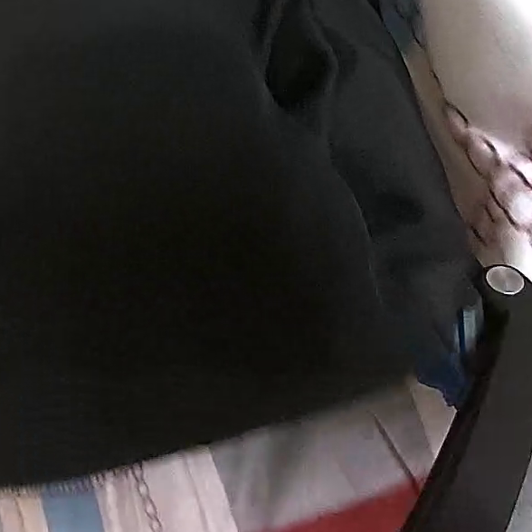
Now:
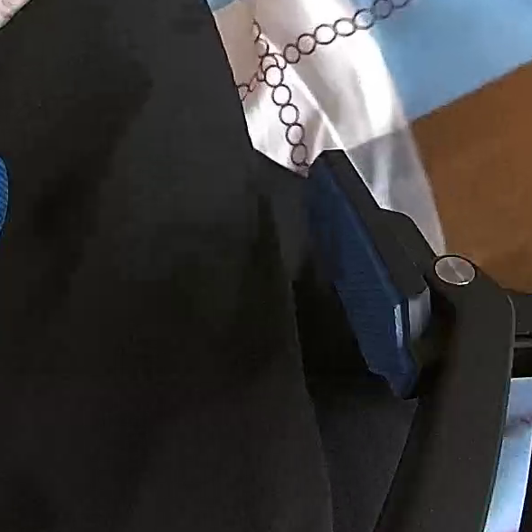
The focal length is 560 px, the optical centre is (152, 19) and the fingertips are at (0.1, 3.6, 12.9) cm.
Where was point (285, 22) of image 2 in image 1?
[508, 83]
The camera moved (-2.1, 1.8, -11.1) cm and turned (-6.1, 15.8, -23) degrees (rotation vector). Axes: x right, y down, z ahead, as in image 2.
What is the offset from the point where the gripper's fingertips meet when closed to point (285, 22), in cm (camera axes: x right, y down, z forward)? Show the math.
Same point in image 1: (508, 83)
Lens distortion: too large to triangulate
Depth ≈ 20.1 cm
Right of the camera = (x - centre x) · depth / focal length = (285 - 152) · 20.1 / 560 = 4.8 cm
Down from the camera = (y - centre y) · depth / focal length = (22 - 19) · 20.1 / 560 = 0.1 cm
Offset = (right, down, depth) - fingertips = (4.8, 0.1, 20.1) - (0.1, 3.6, 12.9) = (4.7, -3.5, 7.2) cm
Between the fingers? no
